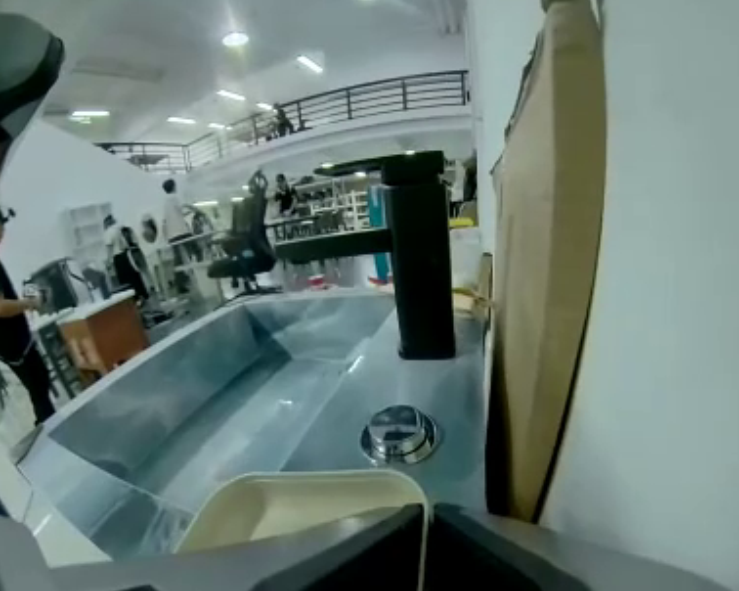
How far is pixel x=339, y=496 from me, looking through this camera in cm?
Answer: 15.1 centimeters, roughly.
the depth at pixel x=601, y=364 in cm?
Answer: 7.6 centimeters.
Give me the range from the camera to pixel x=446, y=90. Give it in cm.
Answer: Roughly 564.2 centimeters.
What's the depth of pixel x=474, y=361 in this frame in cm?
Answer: Approximately 24.9 centimeters.
